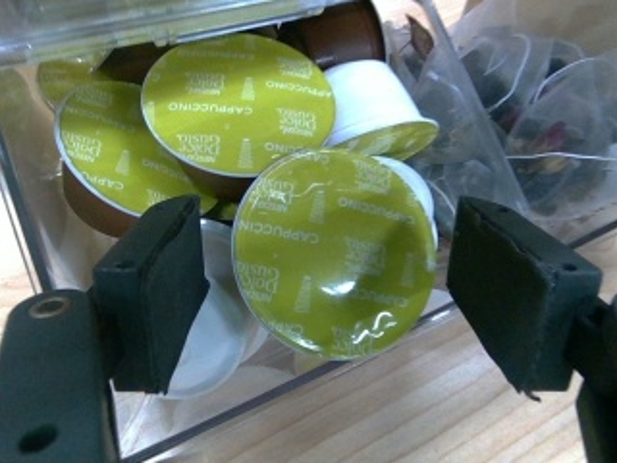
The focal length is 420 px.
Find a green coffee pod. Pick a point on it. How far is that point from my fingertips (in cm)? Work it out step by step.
Where the fingertips would meet: at (319, 213), depth ≈ 10.8 cm
Green coffee pod: at (330, 253), depth ≈ 10.2 cm
Ahead = object depth - fingertip depth = 10.2 - 10.8 = -0.6 cm
Right of the fingertips ≈ 0.3 cm
Down from the fingertips ≈ 1.0 cm
Straight-line distance = √(ahead² + right² + down²) = √((-0.6)² + 0.3² + 1.0²) = 1.2 cm
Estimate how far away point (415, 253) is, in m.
0.108
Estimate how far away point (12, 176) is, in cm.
9.1
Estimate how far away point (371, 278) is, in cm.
10.3
